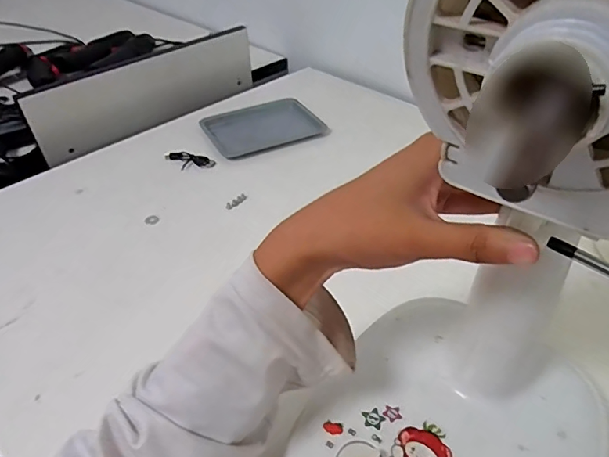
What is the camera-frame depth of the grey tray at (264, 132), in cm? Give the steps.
Edge pixels: (210, 141), (315, 115)
Real size parallel to the image plane ≈ 17.0 cm
Size in pixels = √((315 − 210)² + (141 − 115)²) = 108 px
Focal length ≈ 460 px
Depth = focal length × real size ÷ size in pixels = 460 × 17.0 ÷ 108 = 72.4 cm
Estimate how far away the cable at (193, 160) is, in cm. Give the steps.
Edge pixels: (164, 156), (215, 163)
Real size parallel to the image plane ≈ 7.2 cm
Size in pixels = √((215 − 164)² + (163 − 156)²) = 51 px
Depth = focal length × real size ÷ size in pixels = 460 × 7.2 ÷ 51 = 64.9 cm
